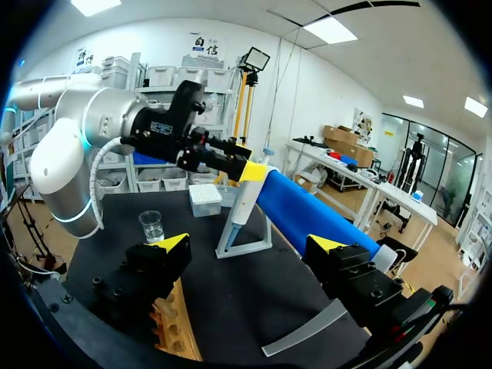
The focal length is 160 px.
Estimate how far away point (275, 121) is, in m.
2.556
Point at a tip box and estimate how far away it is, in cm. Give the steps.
Location: (204, 200)
Opposite edges: (190, 201), (222, 198)
Apparent span = sqrt((222 - 190)**2 + (201 - 198)**2) = 32 px
Physical span ~ 11.4 cm
Depth = focal length * physical span / apparent span = 160 * 11.4 / 32 = 57.0 cm
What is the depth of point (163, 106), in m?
1.354
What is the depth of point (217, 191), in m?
0.604
